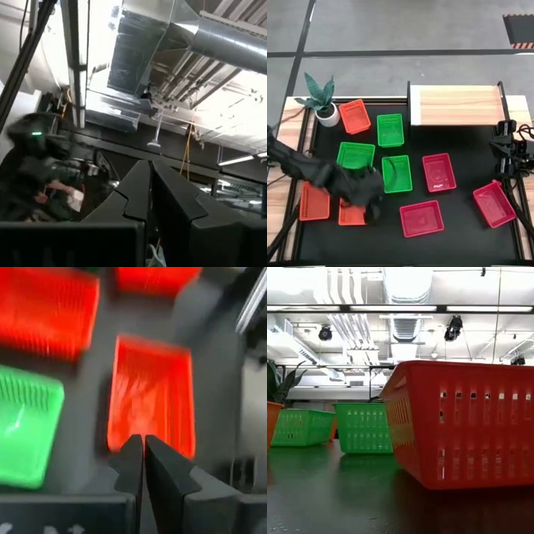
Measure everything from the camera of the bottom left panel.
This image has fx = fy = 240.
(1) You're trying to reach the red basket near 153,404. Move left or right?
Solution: Should be right.
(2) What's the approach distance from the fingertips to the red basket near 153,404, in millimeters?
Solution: Estimated 253 millimeters.
